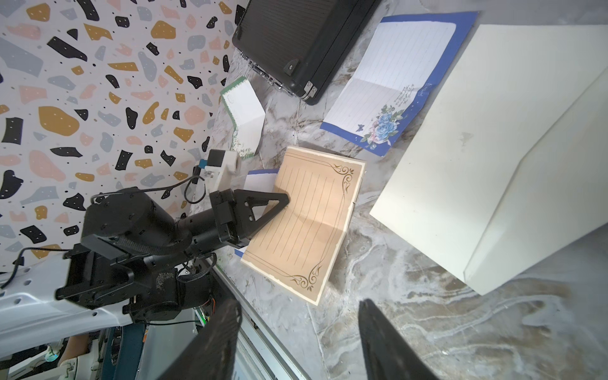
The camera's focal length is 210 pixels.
L/R offset to the cream envelope at 476,147: 6.7 in right.
the tan lined letter paper at 306,223 fingertip range: 8.4 in.
camera range to the cream envelope at 476,147: 8.1 in.
the cream envelope at 476,147 above/below tool axis (wrist cam): 1.1 in up.
